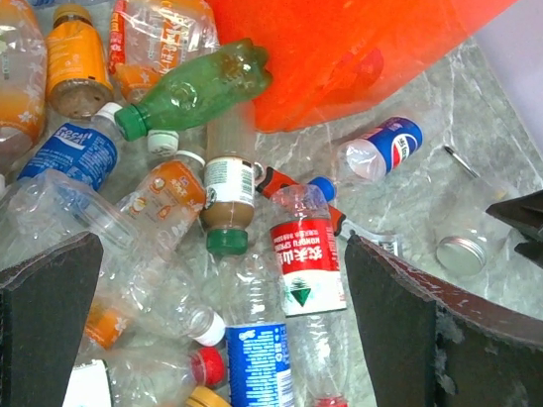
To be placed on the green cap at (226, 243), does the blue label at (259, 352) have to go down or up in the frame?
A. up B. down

A.

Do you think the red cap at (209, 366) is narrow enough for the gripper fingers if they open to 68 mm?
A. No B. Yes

B.

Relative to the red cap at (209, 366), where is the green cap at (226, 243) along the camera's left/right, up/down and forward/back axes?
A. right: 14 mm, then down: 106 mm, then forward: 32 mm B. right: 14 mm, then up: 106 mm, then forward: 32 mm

B.

